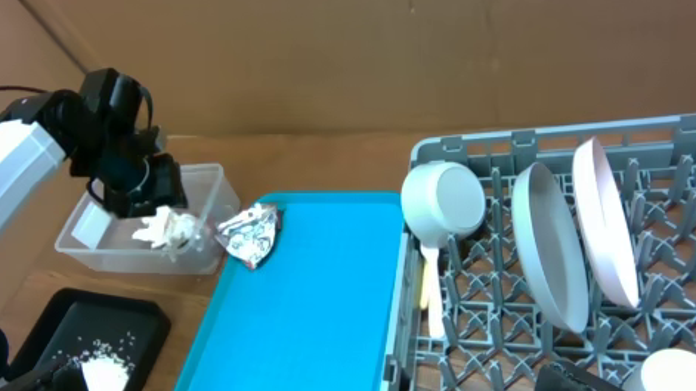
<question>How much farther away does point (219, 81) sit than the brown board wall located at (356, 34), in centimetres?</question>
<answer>Around 17.8 cm, I think.</answer>
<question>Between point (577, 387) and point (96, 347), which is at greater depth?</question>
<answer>Point (96, 347) is further.</answer>
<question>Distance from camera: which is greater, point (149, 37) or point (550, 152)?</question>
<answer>It's point (149, 37).</answer>
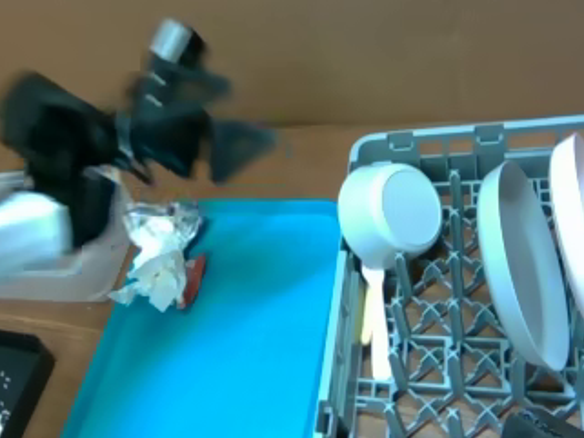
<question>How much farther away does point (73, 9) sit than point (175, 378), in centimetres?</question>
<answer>Around 14.3 cm, I think.</answer>
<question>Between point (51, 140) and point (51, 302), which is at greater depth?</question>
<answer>Point (51, 302) is further.</answer>
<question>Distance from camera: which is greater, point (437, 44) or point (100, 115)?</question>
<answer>It's point (437, 44).</answer>
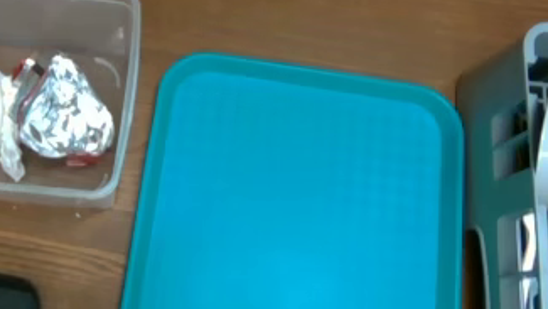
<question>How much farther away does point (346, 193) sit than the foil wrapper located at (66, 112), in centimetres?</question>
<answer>Around 7.6 cm, I think.</answer>
